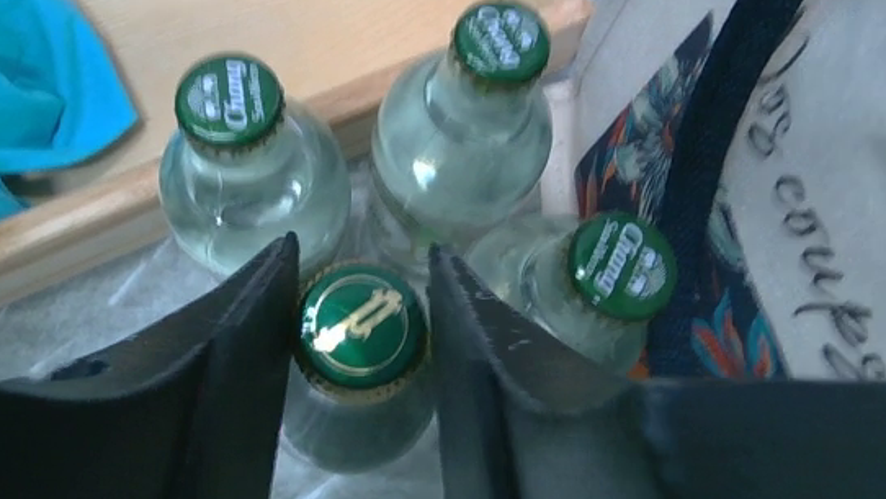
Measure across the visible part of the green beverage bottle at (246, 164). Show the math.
True size ≈ 5.9 cm
Endpoints: (161, 163), (345, 167)
Apparent size = √((345 − 161)² + (167 − 163)²) = 184 px
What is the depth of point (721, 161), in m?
0.169
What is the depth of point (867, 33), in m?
0.123
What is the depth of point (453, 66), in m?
0.177
